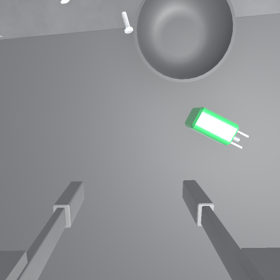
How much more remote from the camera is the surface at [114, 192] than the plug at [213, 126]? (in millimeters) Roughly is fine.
46 mm

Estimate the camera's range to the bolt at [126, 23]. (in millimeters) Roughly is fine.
210 mm

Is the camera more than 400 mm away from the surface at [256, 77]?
no

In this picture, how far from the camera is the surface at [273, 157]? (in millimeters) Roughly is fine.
240 mm

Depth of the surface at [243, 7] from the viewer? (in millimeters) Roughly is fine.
215 mm

